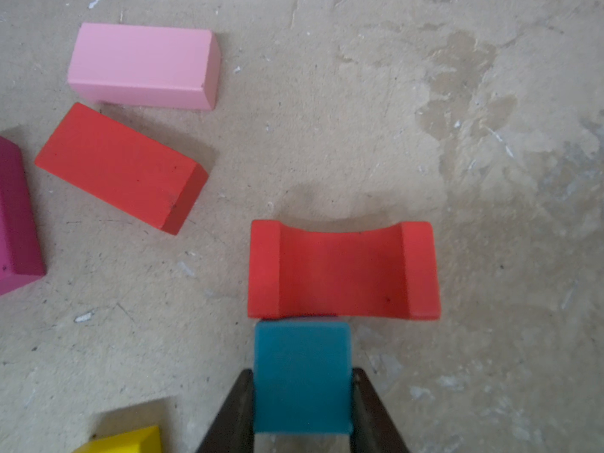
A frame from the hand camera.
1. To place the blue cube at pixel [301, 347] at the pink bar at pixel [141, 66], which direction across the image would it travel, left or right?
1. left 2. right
1.
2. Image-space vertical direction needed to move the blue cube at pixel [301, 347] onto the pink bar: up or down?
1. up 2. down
1.
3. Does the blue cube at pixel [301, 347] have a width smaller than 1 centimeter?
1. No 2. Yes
1.
